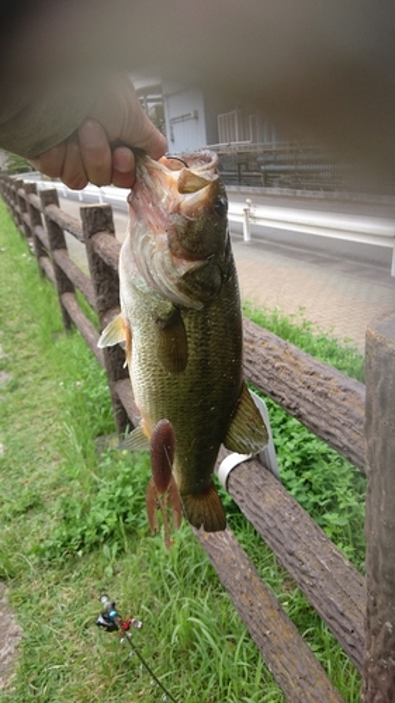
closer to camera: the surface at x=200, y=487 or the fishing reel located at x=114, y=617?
surface at x=200, y=487
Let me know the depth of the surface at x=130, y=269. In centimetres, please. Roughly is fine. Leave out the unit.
126
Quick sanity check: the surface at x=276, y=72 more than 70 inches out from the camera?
nope
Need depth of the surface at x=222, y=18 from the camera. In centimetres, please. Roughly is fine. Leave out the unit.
70
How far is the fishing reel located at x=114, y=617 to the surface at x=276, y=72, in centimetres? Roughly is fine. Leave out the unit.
138
